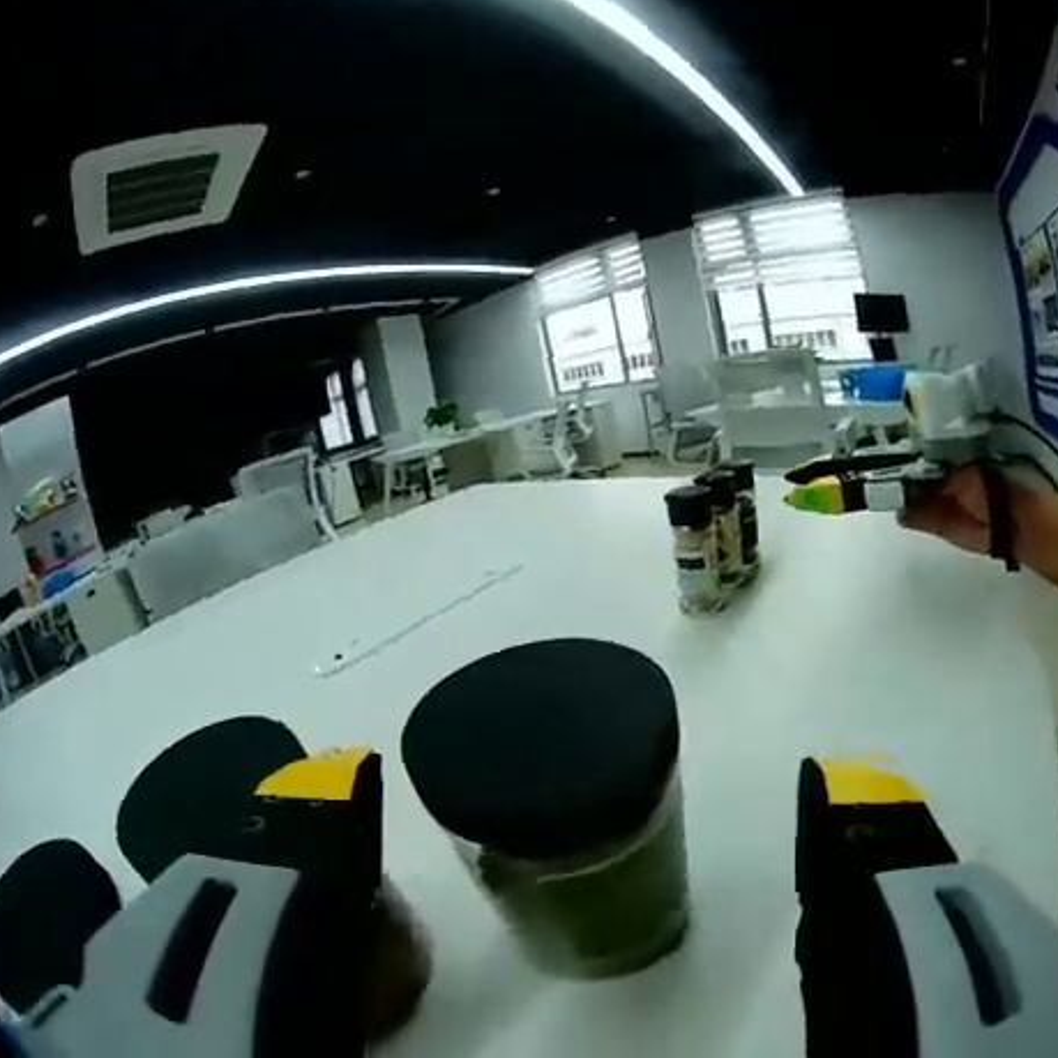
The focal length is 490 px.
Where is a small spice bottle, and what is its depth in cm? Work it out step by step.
Location: (688, 503)
Edges: (686, 487), (703, 611)
Apparent size = √((703 - 686)² + (611 - 487)²) = 125 px
True size ≈ 10.9 cm
Depth = focal length × true size / apparent size = 490 × 10.9 / 125 = 42.7 cm
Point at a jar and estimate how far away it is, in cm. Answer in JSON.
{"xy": [545, 747], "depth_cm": 12.1}
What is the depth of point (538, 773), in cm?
11.2
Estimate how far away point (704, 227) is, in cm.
396.1
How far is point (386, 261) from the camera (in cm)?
361.5
